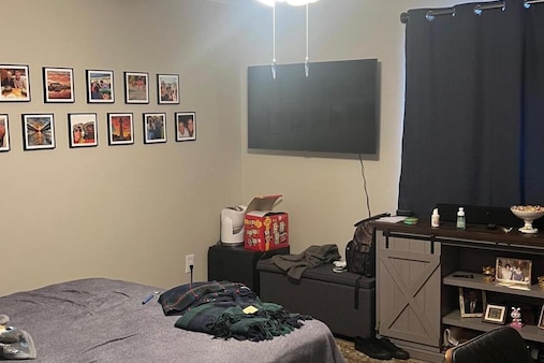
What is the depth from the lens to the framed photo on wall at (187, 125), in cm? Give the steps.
Opposite edges: (185, 111), (185, 142)
True size across the view ≈ 24.5 cm
Apparent size = 142 - 111 = 31 px
Focal length ≈ 690 px
Depth = focal length * true size / apparent size = 690 * 24.5 / 31 = 545.3 cm
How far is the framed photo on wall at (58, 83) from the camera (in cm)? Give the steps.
Opposite edges: (58, 67), (58, 103)
True size across the view ≈ 24.2 cm
Apparent size = 103 - 67 = 36 px
Depth = focal length * true size / apparent size = 690 * 24.2 / 36 = 463.8 cm
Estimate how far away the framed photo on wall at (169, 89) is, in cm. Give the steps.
Opposite edges: (168, 74), (168, 105)
True size across the view ≈ 24.4 cm
Apparent size = 105 - 74 = 31 px
Depth = focal length * true size / apparent size = 690 * 24.4 / 31 = 543.1 cm
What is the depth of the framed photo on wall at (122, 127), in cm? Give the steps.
Opposite edges: (120, 112), (120, 145)
True size across the view ≈ 24.2 cm
Apparent size = 145 - 112 = 33 px
Depth = focal length * true size / apparent size = 690 * 24.2 / 33 = 506.0 cm
